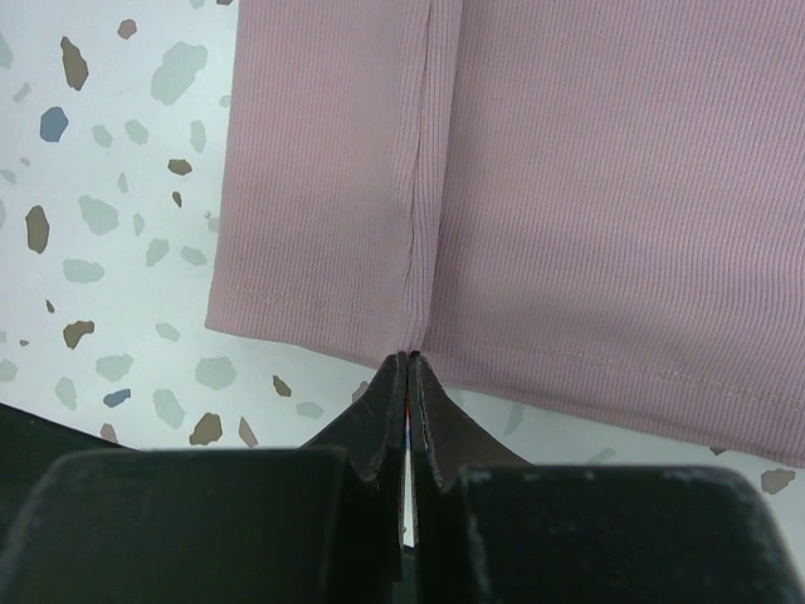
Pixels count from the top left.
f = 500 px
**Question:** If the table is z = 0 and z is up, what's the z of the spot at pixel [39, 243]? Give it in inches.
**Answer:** 0.0 inches

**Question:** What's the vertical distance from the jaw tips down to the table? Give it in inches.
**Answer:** 1.4 inches

